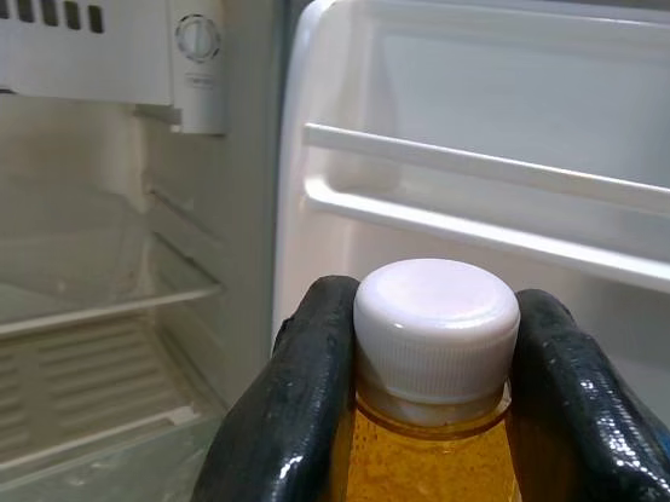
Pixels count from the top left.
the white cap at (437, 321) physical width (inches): 1.0
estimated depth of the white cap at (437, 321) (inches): 3.0
